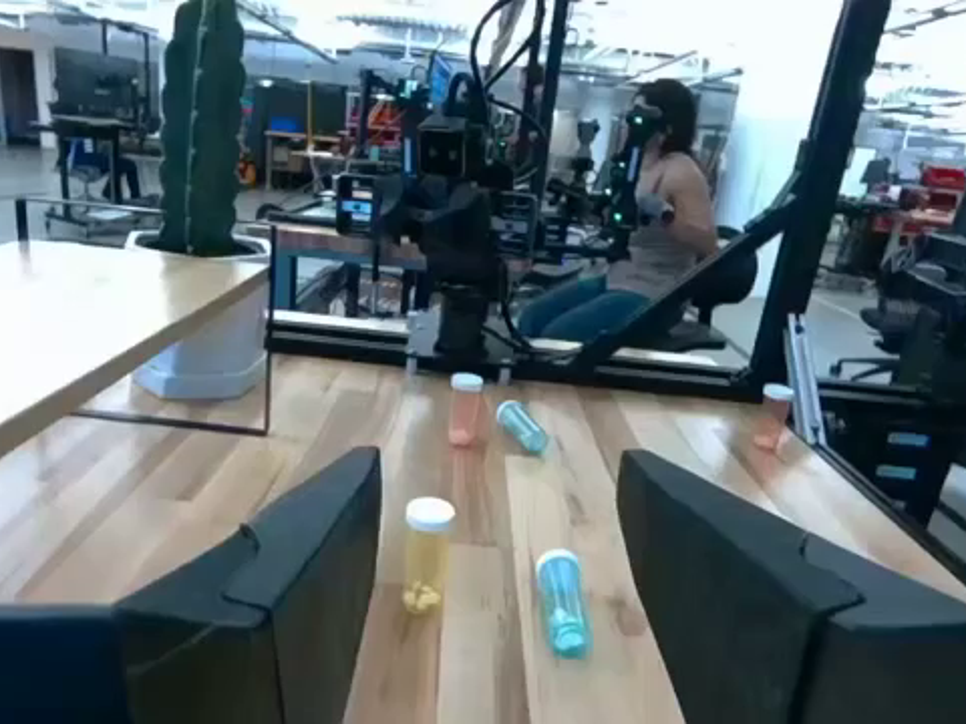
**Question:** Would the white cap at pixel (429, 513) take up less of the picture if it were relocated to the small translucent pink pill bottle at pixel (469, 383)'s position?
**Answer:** yes

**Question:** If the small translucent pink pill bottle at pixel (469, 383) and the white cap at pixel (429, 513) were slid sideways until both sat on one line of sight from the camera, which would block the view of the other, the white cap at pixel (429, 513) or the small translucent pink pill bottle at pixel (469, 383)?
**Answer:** the white cap

